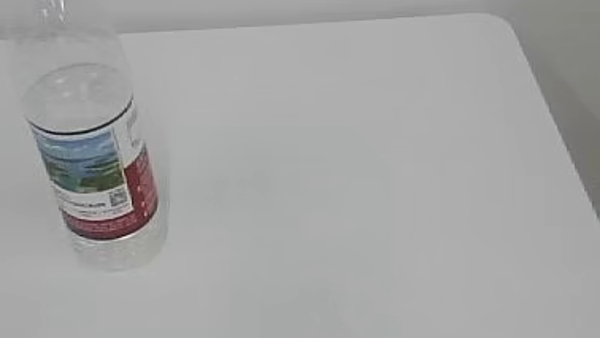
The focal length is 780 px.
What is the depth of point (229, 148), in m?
0.60
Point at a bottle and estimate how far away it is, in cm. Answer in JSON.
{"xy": [69, 62], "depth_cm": 38.9}
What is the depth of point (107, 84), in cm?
41.7
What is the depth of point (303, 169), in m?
0.58
